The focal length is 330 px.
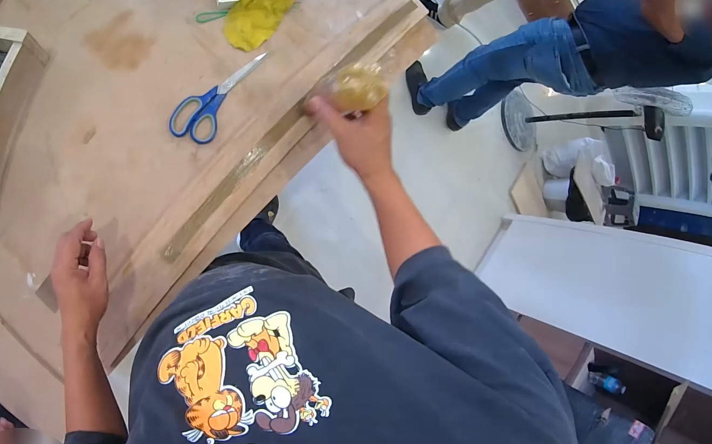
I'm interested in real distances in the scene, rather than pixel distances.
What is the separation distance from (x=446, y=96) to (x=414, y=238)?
124.4 cm

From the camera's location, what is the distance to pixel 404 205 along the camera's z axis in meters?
0.422

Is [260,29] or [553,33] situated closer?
[260,29]

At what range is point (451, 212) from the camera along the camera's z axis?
1804mm

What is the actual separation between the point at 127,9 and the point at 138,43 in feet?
0.260

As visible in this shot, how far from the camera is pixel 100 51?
363 mm

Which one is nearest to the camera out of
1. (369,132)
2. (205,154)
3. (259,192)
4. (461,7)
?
(369,132)

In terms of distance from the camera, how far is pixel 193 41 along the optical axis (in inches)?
17.04

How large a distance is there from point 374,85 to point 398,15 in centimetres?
35.7

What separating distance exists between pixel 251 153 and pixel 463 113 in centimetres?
145.4

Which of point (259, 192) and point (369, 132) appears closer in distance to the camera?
point (369, 132)

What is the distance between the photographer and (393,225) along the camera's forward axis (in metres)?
0.425

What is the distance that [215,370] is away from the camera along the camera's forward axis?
0.241m

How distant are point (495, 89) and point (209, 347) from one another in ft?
5.286

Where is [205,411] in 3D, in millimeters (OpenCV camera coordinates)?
(-113, 151, 212)

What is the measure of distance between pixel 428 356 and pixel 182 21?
1.915 ft

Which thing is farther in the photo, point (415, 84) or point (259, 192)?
point (415, 84)

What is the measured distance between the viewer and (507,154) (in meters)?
1.996

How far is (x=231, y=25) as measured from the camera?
0.456m

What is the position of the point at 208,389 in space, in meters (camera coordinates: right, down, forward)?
(-0.116, 0.139, 0.228)

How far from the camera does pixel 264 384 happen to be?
237 mm

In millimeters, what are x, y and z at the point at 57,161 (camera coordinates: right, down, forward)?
(-447, -104, 348)

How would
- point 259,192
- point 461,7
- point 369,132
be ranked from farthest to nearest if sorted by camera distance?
point 461,7 → point 259,192 → point 369,132
